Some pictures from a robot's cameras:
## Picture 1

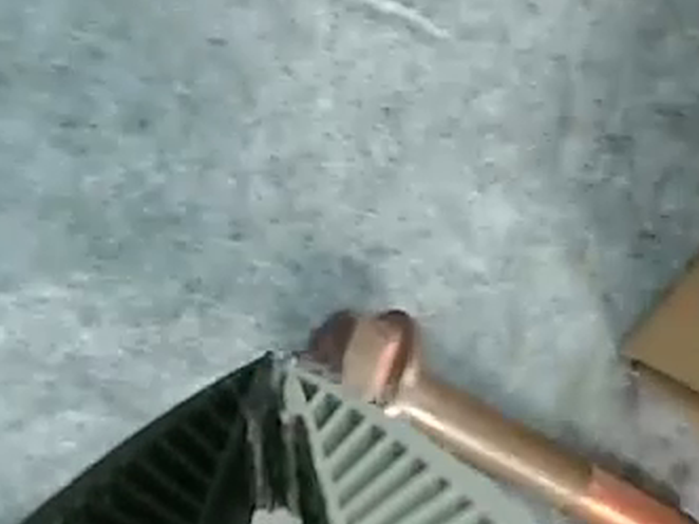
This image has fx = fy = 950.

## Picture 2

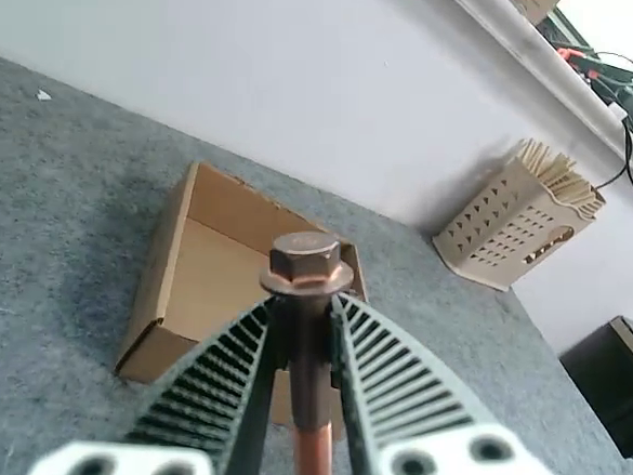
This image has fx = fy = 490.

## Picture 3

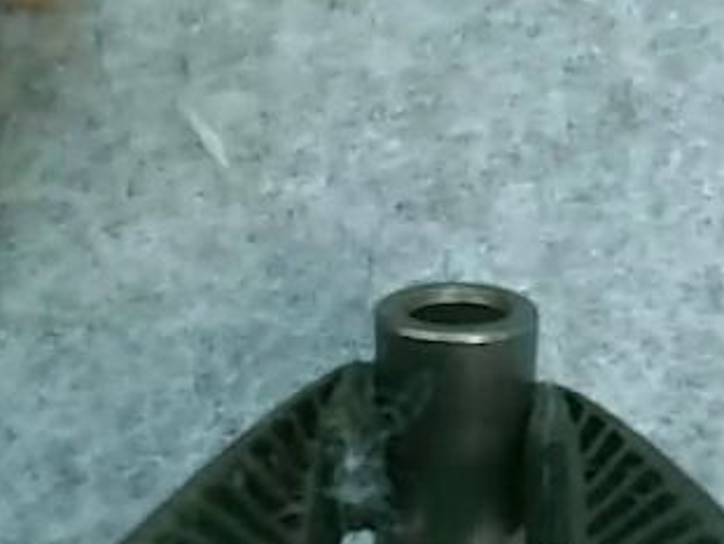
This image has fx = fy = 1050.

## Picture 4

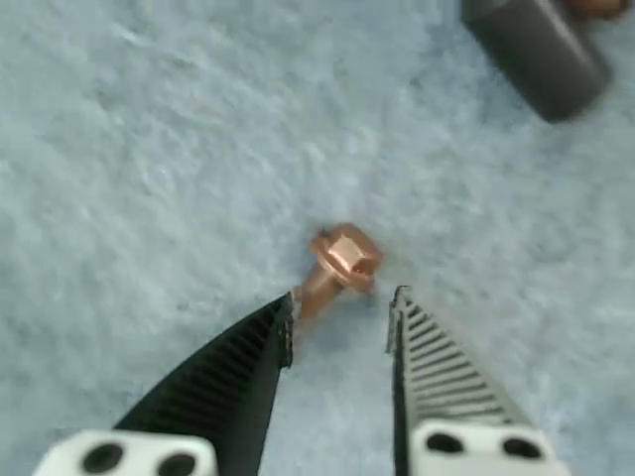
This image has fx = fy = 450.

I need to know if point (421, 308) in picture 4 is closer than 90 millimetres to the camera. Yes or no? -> no
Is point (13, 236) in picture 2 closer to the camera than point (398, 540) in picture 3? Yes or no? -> no
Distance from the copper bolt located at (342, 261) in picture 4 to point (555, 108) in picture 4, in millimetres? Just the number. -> 61
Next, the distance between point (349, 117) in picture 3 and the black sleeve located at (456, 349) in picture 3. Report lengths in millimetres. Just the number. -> 56
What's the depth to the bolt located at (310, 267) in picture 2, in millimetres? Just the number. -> 112
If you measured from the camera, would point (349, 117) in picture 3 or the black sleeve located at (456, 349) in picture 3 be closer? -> black sleeve located at (456, 349) in picture 3
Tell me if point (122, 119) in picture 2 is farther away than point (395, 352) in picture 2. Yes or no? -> yes
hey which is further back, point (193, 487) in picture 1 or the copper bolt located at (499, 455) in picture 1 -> copper bolt located at (499, 455) in picture 1
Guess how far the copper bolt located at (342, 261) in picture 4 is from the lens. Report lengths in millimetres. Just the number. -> 111
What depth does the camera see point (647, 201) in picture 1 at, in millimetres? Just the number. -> 158
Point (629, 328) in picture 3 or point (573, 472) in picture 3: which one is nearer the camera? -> point (573, 472) in picture 3
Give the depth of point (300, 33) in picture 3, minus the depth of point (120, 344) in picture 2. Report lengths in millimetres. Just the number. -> -114
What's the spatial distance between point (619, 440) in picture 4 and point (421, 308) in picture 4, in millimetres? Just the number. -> 121
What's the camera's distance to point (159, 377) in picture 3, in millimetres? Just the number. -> 160
